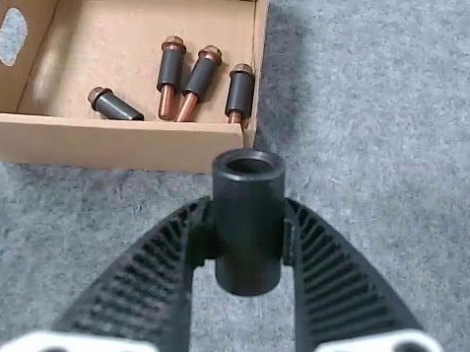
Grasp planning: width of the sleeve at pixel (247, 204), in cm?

Around 2.0 centimetres across.

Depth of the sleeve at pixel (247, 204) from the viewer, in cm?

I'd estimate 12.2 centimetres.

